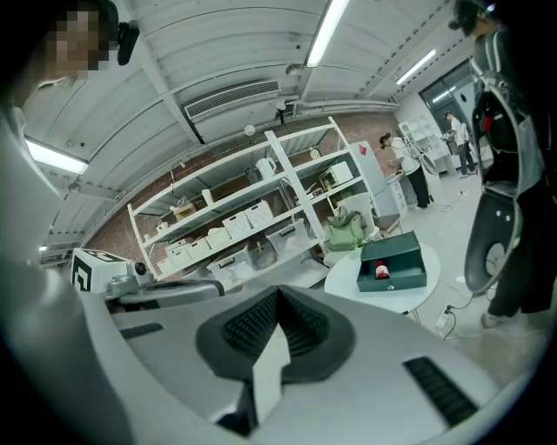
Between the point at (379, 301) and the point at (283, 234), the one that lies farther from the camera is the point at (283, 234).
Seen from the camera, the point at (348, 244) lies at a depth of 1.14 m.
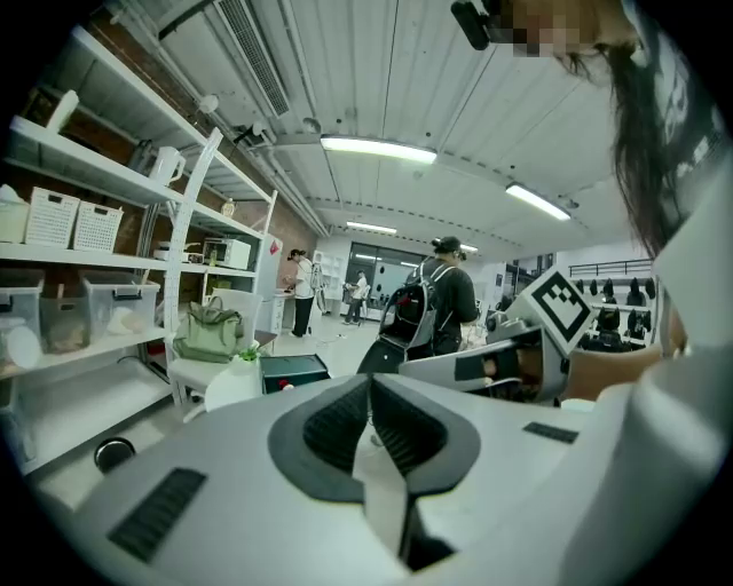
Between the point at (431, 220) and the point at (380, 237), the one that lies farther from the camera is the point at (380, 237).
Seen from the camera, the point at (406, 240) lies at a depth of 4.64 m.
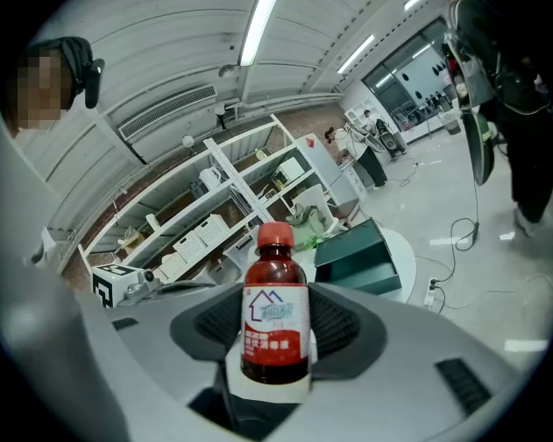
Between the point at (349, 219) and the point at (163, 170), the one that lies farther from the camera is the point at (163, 170).
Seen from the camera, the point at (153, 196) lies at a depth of 1.10 m.
